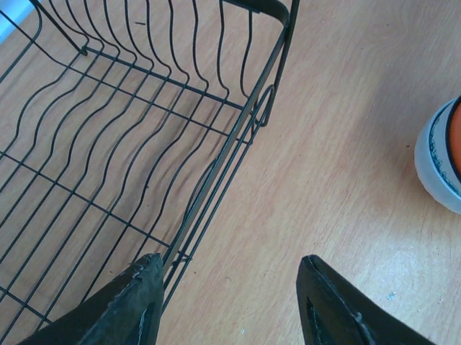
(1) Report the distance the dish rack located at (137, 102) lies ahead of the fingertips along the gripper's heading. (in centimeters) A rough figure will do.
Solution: 29
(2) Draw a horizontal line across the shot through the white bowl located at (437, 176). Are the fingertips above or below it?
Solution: below
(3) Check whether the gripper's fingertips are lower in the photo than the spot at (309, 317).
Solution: no
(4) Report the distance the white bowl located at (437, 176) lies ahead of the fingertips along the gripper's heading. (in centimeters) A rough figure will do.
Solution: 14
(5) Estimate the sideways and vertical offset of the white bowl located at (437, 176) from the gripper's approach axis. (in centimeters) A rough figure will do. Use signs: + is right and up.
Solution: 17, -4
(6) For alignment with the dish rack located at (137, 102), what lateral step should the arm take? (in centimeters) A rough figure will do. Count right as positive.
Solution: -12
